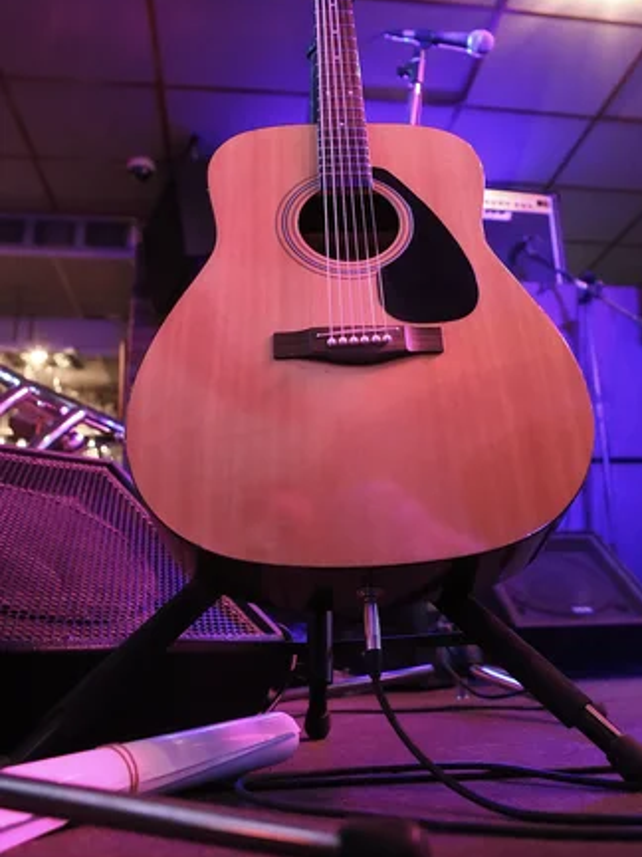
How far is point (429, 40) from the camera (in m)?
2.232
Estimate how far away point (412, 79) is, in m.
2.211
